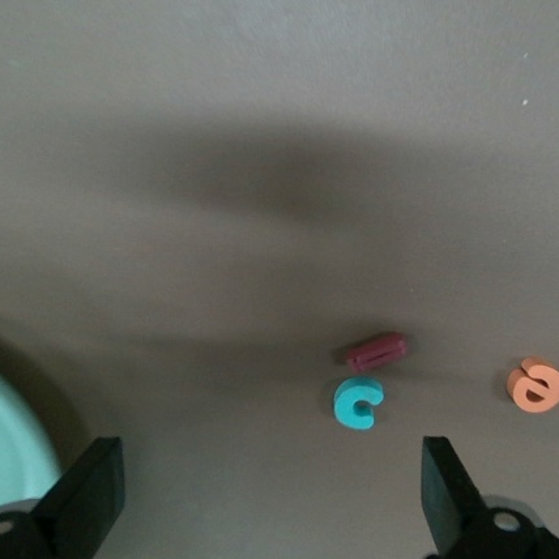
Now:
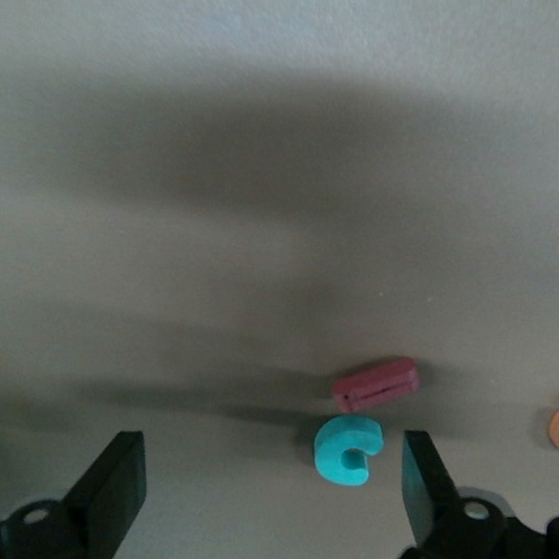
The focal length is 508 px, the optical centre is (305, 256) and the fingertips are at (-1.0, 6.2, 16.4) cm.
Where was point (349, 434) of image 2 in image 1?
[358, 389]
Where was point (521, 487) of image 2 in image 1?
[488, 431]
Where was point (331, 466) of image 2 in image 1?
[345, 414]
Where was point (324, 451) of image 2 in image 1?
[340, 402]
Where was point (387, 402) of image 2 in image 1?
[384, 364]
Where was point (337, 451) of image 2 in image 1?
[350, 402]
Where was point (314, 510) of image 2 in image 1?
[334, 449]
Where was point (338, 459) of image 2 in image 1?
[351, 408]
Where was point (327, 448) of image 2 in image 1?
[342, 400]
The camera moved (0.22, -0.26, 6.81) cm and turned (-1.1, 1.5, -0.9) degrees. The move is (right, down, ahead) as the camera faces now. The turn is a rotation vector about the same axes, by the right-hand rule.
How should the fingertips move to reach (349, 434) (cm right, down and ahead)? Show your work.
In image 1: (358, 389)
Lens distortion: small
Corrected for the turn = (358, 389) rotated by (1.1, -1.5, 0.9) degrees = (342, 379)
Disparity in y = 379 - 434 = -55 px
Pixels from centre = 379 - 256 = 123 px
Depth = (focal length * move down - pixels from centre * move ahead) / disparity = (508 * (-0.26) - 123 * 6.81) / (-55) = (-132.08 - 837.63) / (-55) = -969.71 / (-55) = 17.6 cm
Right of the camera = (x - centre x) * depth / focal length = (349 - 305) * 17.6 / 508 = 1.5 cm
Down from the camera = (y - centre y) * depth / focal length = (434 - 256) * 17.6 / 508 = 6.2 cm
Offset = (right, down, depth) - fingertips = (1.5, 6.2, 17.6) - (-1.0, 6.2, 16.4) = (2.5, 0.0, 1.2) cm
Would the fingertips close on that exact spot? maybe
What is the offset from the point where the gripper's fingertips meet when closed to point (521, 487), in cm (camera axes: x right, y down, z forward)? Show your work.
In image 1: (488, 431)
Lens distortion: small
Corrected for the turn = (488, 431) rotated by (1.1, -1.5, 0.9) degrees = (469, 421)
Disparity in y = 421 - 487 = -66 px
Pixels from centre = 421 - 256 = 165 px
Depth = (focal length * move down - pixels from centre * move ahead) / disparity = (508 * (-0.26) - 165 * 6.81) / (-66) = (-132.08 - 1123.65) / (-66) = -1255.73 / (-66) = 19.0 cm
Right of the camera = (x - centre x) * depth / focal length = (521 - 305) * 19.0 / 508 = 8.1 cm
Down from the camera = (y - centre y) * depth / focal length = (487 - 256) * 19.0 / 508 = 8.6 cm
Offset = (right, down, depth) - fingertips = (8.1, 8.6, 19.0) - (-1.0, 6.2, 16.4) = (9.1, 2.4, 2.6) cm
Would the fingertips close on that exact spot? no
